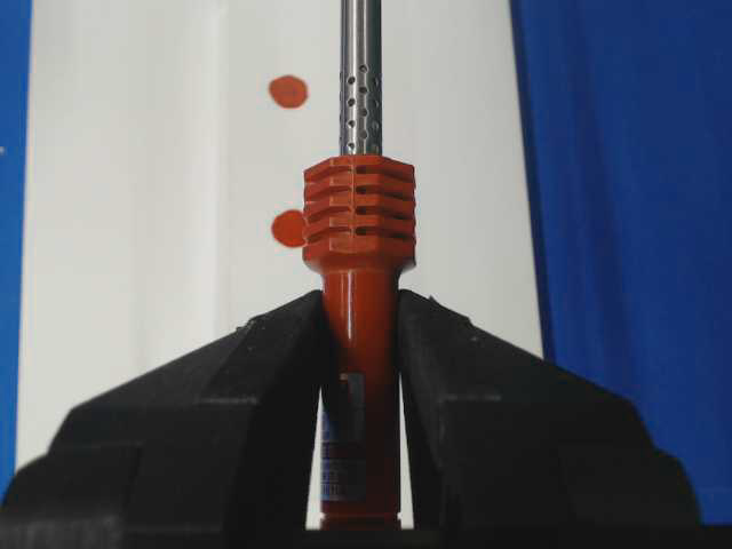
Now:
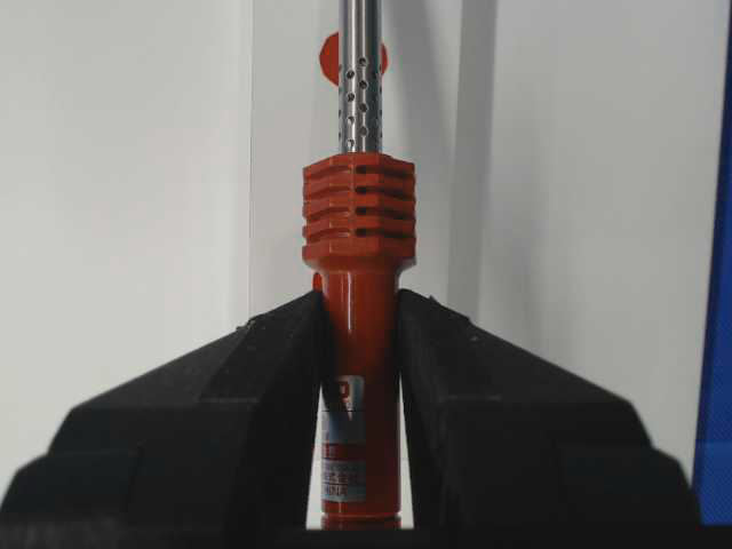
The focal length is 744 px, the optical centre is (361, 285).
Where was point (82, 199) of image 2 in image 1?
[142, 337]
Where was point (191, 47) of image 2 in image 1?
[222, 237]
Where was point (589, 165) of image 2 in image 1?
[487, 305]
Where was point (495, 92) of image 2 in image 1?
[422, 261]
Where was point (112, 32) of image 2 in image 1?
[170, 229]
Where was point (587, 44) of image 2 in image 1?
[478, 230]
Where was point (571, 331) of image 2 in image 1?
hidden
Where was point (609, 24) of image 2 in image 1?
[490, 218]
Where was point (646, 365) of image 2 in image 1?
hidden
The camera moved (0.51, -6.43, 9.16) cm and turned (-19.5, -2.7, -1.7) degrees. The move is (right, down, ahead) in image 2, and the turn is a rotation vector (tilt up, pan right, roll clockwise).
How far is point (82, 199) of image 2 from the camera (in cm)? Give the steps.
Same point in image 1: (142, 337)
Lens distortion: small
Corrected for the turn = (142, 337) rotated by (19.5, 2.7, 1.7) degrees = (175, 73)
Shift in y = 73 - 199 = -126 px
Pixels from centre = 73 - 285 = -212 px
Depth = (focal length * move down - pixels from centre * move ahead) / shift = (744 * (-6.43) - (-212) * 9.16) / (-126) = (-4783.92 - (-1941.92)) / (-126) = -2842 / (-126) = 22.6 cm
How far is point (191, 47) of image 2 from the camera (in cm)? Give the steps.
Same point in image 1: (222, 237)
Lens distortion: small
Corrected for the turn = (222, 237) rotated by (19.5, 2.7, 1.7) degrees = (254, -36)
Shift in y = -36 - 47 = -83 px
Pixels from centre = -36 - 285 = -321 px
Depth = (focal length * move down - pixels from centre * move ahead) / shift = (744 * (-6.43) - (-321) * 9.16) / (-83) = (-4783.92 - (-2940.36)) / (-83) = -1843.56 / (-83) = 22.2 cm
